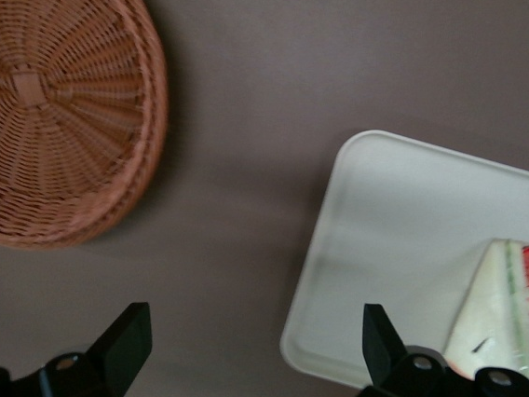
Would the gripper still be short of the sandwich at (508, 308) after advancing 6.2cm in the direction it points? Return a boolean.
True
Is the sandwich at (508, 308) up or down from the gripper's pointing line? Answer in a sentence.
For pointing at the sandwich at (508, 308), the required vertical shift in the gripper's frame is down.
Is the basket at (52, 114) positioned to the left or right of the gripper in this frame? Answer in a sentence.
The basket at (52, 114) lies to the gripper's left.
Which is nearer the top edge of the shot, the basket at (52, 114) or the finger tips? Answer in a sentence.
The basket at (52, 114) is closer to the top edge than the finger tips.
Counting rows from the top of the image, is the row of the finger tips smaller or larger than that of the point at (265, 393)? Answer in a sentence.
The row number is smaller for the finger tips.
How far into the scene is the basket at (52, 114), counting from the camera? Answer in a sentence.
From the look of it, the basket at (52, 114) is 34.3cm from the camera.
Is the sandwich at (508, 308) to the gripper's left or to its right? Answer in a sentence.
In the photo, the sandwich at (508, 308) is found to the right of the gripper.
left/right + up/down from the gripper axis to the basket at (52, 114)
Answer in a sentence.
In the gripper frame, pointing the fingers straight at the basket at (52, 114) calls for a shift of 21.0cm left and 9.5cm up.
